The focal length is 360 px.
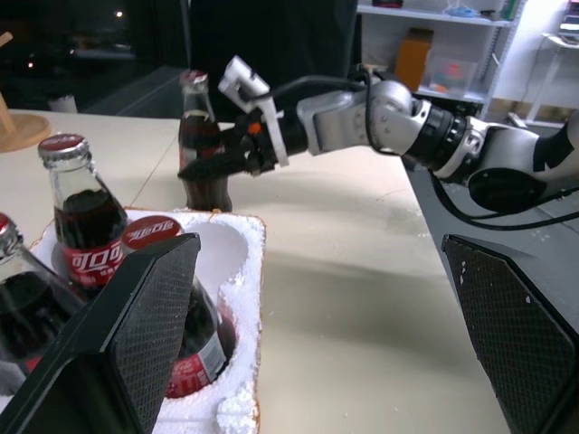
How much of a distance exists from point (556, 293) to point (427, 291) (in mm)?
330

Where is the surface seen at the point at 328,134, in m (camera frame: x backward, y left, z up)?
(-0.375, -0.042, 0.088)

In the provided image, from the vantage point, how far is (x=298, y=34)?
31.05 inches

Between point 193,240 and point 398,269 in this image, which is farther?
point 398,269

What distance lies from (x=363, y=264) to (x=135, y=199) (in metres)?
0.311

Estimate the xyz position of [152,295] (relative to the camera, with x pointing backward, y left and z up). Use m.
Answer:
(-0.071, 0.027, -0.015)

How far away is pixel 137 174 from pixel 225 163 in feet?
0.737

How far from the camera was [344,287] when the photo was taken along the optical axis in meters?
0.374

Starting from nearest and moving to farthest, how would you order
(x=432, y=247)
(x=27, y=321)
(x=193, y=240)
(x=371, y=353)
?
(x=193, y=240) < (x=27, y=321) < (x=371, y=353) < (x=432, y=247)

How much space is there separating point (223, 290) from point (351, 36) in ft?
2.485

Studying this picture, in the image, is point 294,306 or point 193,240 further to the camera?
point 294,306

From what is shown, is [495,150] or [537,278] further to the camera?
[495,150]

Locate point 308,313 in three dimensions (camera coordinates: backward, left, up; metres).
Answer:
(-0.345, -0.019, -0.092)

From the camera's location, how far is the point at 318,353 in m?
0.311

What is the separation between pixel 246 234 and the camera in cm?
28.5

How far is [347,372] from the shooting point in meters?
0.299

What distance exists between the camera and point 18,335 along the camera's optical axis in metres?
0.180

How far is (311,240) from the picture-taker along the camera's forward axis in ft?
1.412

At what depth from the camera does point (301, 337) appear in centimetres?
32.3

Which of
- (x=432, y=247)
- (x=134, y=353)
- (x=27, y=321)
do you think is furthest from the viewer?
(x=432, y=247)

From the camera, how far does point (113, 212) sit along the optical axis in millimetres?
256

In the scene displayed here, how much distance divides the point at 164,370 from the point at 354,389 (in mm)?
250

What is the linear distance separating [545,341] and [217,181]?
0.356m
